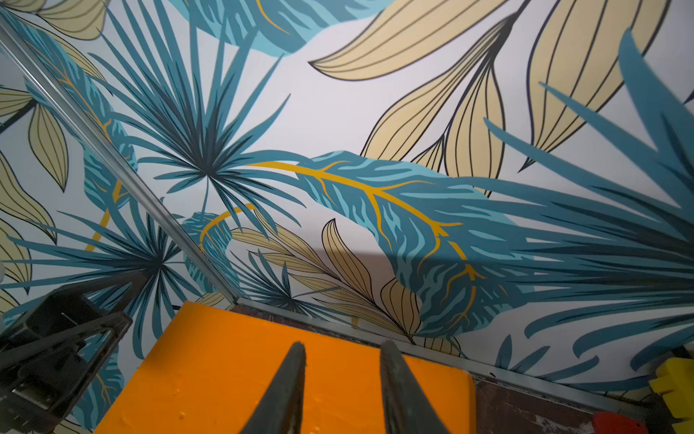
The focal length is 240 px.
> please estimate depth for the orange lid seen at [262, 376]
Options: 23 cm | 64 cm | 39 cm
23 cm
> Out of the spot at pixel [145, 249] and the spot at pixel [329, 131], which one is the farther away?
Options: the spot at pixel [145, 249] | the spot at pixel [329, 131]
the spot at pixel [145, 249]
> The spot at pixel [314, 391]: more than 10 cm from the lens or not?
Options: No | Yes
Yes
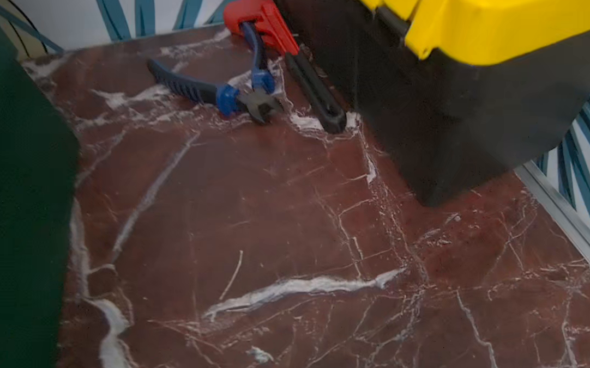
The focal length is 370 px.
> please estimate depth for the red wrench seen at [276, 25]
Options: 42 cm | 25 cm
42 cm
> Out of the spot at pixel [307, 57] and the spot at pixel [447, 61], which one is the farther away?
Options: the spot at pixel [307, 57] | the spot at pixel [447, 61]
the spot at pixel [307, 57]
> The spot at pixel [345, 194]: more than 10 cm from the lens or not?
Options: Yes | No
Yes
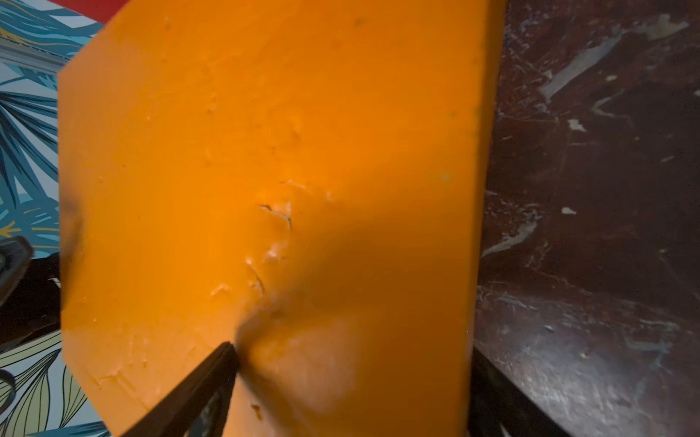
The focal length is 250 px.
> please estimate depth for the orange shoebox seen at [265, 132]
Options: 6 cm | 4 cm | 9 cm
9 cm
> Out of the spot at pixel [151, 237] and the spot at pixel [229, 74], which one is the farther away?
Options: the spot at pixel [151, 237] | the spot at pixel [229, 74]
the spot at pixel [151, 237]
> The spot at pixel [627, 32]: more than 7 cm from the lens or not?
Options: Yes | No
Yes
